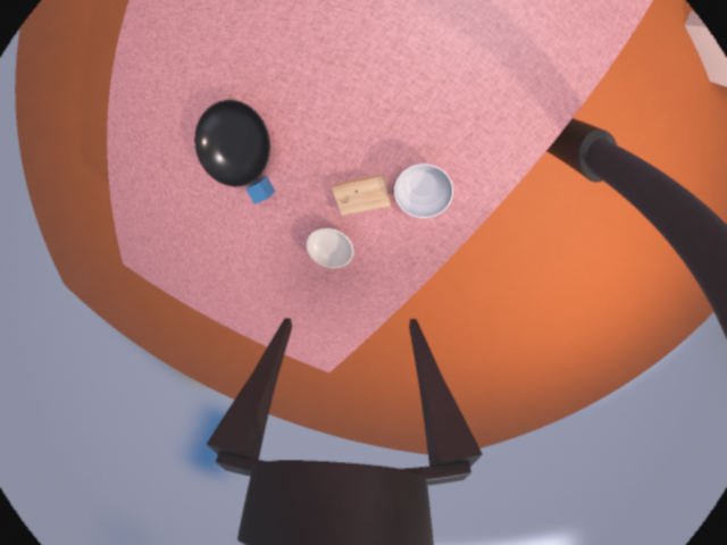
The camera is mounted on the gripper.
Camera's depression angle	49°
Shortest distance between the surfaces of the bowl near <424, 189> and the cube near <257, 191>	199 millimetres
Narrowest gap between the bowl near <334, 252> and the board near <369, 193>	26 millimetres
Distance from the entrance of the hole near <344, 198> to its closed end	4 millimetres
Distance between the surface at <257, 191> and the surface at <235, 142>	93 millimetres
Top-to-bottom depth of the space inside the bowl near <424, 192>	29 millimetres
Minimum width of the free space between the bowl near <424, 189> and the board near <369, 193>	17 millimetres
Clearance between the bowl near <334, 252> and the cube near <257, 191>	94 millimetres
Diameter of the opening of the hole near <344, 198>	16 millimetres
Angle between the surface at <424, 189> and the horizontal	0°
